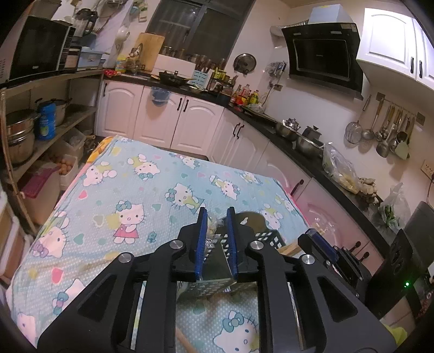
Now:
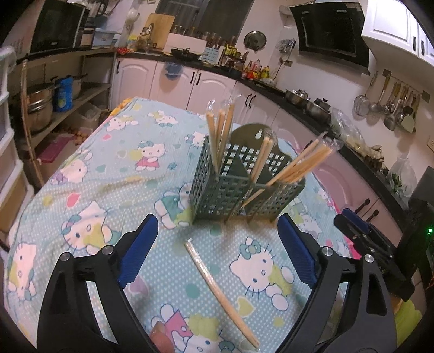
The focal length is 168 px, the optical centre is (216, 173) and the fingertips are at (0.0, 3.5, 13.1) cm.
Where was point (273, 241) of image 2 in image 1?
[256, 311]
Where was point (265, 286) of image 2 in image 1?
[246, 352]
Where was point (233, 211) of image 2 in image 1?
[217, 292]
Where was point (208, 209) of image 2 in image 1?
[190, 295]
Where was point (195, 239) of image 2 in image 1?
[179, 319]
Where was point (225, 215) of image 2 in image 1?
[208, 295]
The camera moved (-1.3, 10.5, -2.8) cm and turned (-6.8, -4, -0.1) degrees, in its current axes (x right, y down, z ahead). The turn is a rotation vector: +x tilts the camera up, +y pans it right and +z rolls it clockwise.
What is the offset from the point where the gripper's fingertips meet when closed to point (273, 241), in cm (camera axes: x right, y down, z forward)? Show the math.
Same point in image 1: (256, 311)
Lens distortion: too large to triangulate
Depth ≈ 28.1 cm
Right of the camera ≈ 10.5 cm
Down from the camera ≈ 12.8 cm
Offset = (right, down, depth) - fingertips = (10.5, 12.8, 28.1) - (0.0, 3.5, 13.1) = (10.5, 9.3, 15.0) cm
Is that point where the fingertips would close? no
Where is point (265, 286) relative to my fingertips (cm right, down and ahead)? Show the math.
Same point in image 1: (246, 352)
Lens distortion: too large to triangulate
Depth ≈ 20.6 cm
Right of the camera ≈ 7.4 cm
Down from the camera ≈ 17.3 cm
Offset = (right, down, depth) - fingertips = (7.4, 17.3, 20.6) - (0.0, 3.5, 13.1) = (7.4, 13.8, 7.5) cm
Is that point where the fingertips would close? no
